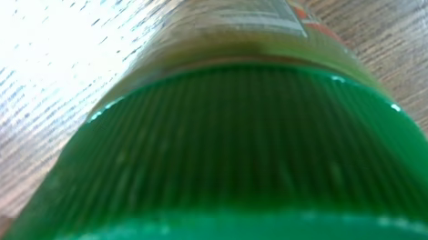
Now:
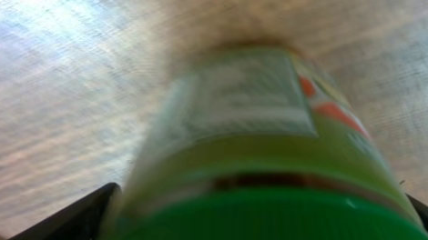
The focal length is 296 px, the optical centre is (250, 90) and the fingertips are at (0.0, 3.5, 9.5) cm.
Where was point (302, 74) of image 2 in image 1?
[294, 5]
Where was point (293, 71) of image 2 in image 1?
[285, 1]
